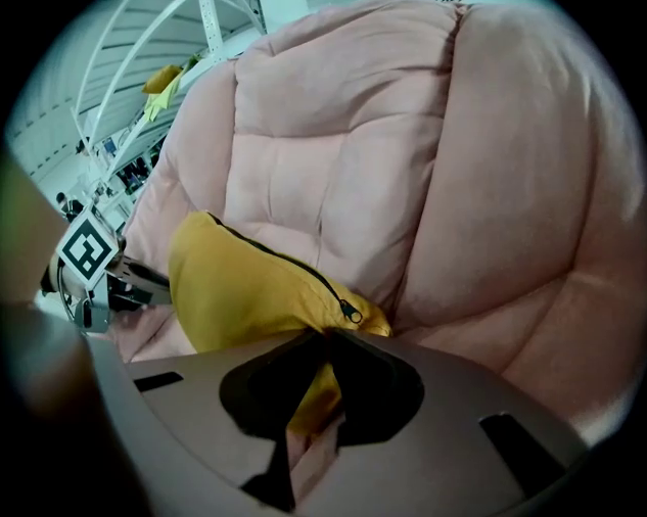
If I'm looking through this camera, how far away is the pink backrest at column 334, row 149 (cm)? It's roughly 16.5 centimeters from the lens.
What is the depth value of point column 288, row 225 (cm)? Depth: 23.7 centimeters.
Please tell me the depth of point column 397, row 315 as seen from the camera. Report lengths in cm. Close to 13.5 centimeters.
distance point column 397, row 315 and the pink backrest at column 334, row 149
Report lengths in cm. ~19.8 centimeters
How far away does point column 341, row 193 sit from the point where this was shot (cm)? Estimated at 15.8 centimeters.
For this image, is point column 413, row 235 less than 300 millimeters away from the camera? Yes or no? yes
